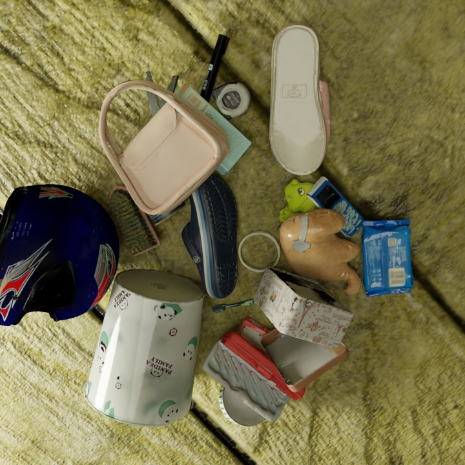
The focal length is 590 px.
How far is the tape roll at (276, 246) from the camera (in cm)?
120.9
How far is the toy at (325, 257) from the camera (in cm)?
115.3
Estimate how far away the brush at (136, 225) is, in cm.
120.6
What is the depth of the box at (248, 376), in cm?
121.8
